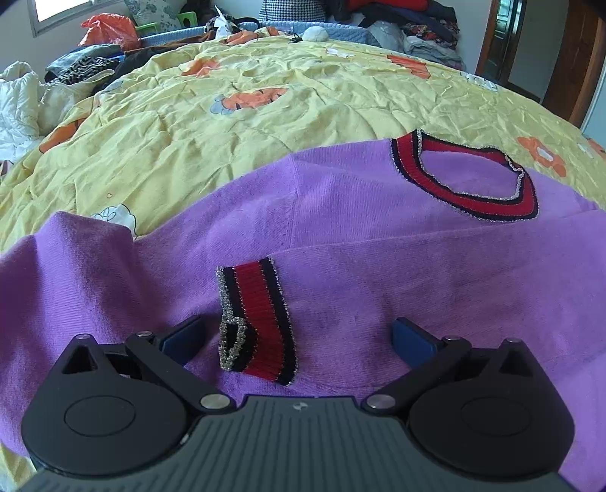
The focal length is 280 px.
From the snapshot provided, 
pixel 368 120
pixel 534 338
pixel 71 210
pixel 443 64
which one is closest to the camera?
pixel 534 338

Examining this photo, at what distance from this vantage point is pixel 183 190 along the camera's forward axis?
0.209 meters

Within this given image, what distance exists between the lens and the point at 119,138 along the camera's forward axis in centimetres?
25.9

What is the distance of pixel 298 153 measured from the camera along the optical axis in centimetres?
21.8

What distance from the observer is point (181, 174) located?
0.220 m

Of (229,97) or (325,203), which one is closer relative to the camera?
(325,203)

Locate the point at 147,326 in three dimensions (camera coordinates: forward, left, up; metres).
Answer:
(0.131, 0.080, -0.038)

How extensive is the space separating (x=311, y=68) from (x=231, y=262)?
1.166 feet

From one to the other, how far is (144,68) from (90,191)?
1.140 feet

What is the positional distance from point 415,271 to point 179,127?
27.3 cm

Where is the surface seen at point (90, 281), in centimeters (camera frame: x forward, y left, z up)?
(11.5, 10.5, -1.4)

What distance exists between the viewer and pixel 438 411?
0.172 ft

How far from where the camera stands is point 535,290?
0.488 feet

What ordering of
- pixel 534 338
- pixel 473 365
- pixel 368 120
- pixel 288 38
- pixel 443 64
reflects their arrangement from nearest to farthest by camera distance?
1. pixel 473 365
2. pixel 534 338
3. pixel 368 120
4. pixel 288 38
5. pixel 443 64

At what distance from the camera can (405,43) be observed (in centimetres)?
137.3

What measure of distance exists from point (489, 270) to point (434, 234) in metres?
0.048

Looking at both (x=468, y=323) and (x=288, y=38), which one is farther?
(x=288, y=38)

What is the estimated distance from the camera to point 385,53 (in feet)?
1.703

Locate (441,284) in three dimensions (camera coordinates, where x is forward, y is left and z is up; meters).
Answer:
(0.156, -0.087, -0.018)

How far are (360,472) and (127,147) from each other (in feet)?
1.068

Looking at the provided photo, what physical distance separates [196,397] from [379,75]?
0.496 metres

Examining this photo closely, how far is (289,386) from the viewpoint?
12.5 cm

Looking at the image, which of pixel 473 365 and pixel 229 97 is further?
pixel 229 97
